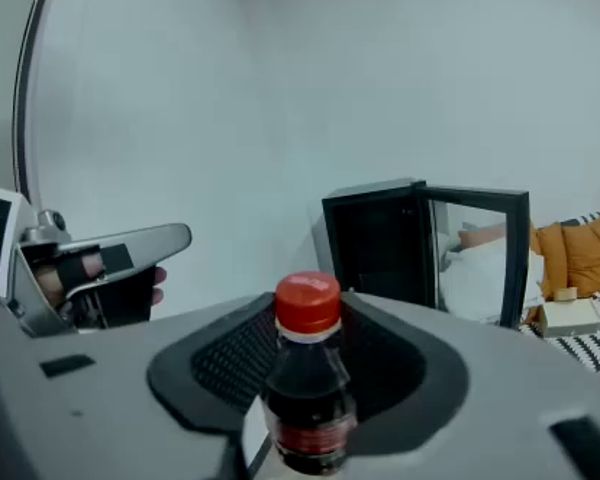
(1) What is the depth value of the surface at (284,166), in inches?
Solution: Roughly 45.5 inches.
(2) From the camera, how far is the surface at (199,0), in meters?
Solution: Roughly 0.580 meters.
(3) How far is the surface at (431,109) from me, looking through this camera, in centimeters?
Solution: Roughly 83.1 centimeters.
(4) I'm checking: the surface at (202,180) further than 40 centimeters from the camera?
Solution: Yes.
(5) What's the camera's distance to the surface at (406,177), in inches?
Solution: Roughly 38.7 inches.
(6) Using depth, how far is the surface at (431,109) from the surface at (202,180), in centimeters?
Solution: Roughly 107.8 centimeters.
